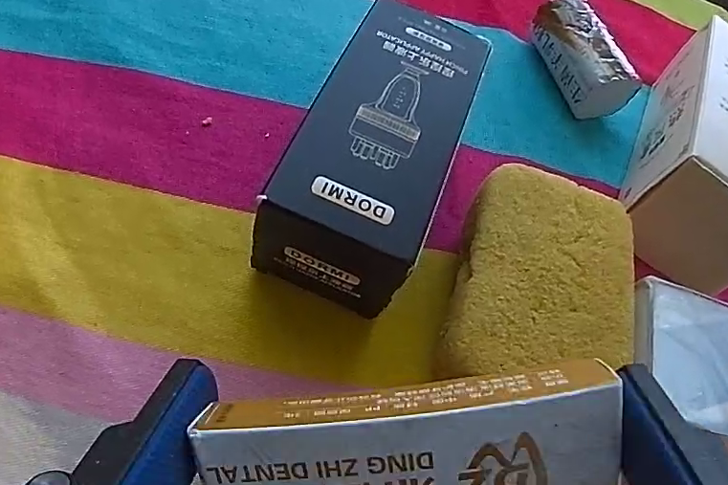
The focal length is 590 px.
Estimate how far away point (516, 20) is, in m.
0.243
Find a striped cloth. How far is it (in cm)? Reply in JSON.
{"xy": [56, 45], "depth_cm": 17.4}
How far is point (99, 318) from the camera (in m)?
0.139
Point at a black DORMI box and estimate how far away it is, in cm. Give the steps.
Position in the image: (372, 141)
Endpoints: (300, 123), (444, 185)
Span in the image = sqrt((444 - 300)^2 + (185 - 123)^2) = 157 px
Real span ≈ 3.8 cm
Depth = focal length * real span / span in the image = 590 * 3.8 / 157 = 14.3 cm
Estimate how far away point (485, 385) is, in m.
0.103
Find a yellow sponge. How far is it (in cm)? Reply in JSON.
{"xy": [535, 275], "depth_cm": 14.9}
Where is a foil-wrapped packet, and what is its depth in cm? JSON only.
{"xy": [583, 59], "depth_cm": 21.2}
